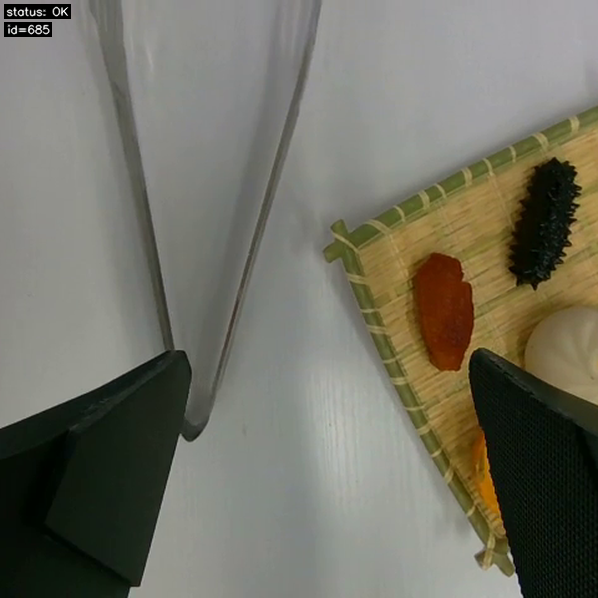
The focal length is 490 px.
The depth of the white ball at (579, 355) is 0.262 meters.
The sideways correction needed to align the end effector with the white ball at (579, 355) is 0.138 meters to the right.
